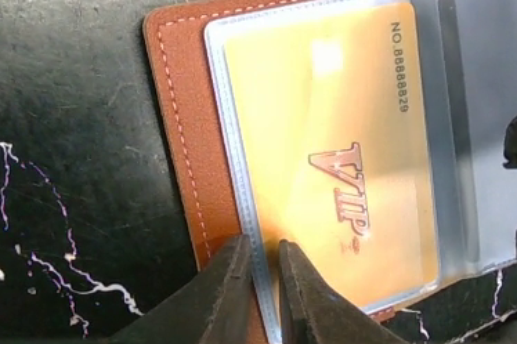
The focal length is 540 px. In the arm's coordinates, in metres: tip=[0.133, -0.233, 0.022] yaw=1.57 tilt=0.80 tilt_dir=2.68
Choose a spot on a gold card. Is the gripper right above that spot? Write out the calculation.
Gold card: pixel (326, 89)
Going straight down, the gripper lands at: (260, 252)
Gap right in the picture ≈ 0.016 m
Gap up in the picture ≈ 0.045 m
Picture right, in the arm's axes = (cos(yaw), sin(yaw)) = (cos(1.57), sin(1.57)) = (0.001, 1.000)
Picture up, in the arm's axes = (-sin(yaw), cos(yaw)) = (-1.000, 0.001)
Move = gap right · picture right + gap up · picture up = 0.016 · (0.001, 1.000) + 0.045 · (-1.000, 0.001) = (-0.045, 0.016) m
Goal = tip + move = (0.133, -0.233) + (-0.045, 0.016) = (0.088, -0.217) m
Length of the move = √((-0.045)² + 0.016²) = 0.048 m
Lined up (within 0.02 m)? 0.048 ≥ 0.02, so no
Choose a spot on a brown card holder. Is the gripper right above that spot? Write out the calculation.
Brown card holder: pixel (173, 29)
Going straight down, the gripper lands at: (260, 252)
Gap right in the picture ≈ -0.024 m
Gap up in the picture ≈ 0.059 m
Picture right, in the arm's axes = (cos(yaw), sin(yaw)) = (cos(1.57), sin(1.57)) = (0.001, 1.000)
Picture up, in the arm's axes = (-sin(yaw), cos(yaw)) = (-1.000, 0.001)
Move = gap right · picture right + gap up · picture up = -0.024 · (0.001, 1.000) + 0.059 · (-1.000, 0.001) = (-0.059, -0.024) m
Goal = tip + move = (0.133, -0.233) + (-0.059, -0.024) = (0.074, -0.257) m
Length of the move = √((-0.059)² + (-0.024)²) = 0.064 m
Lined up (within 0.02 m)? 0.064 ≥ 0.02, so no
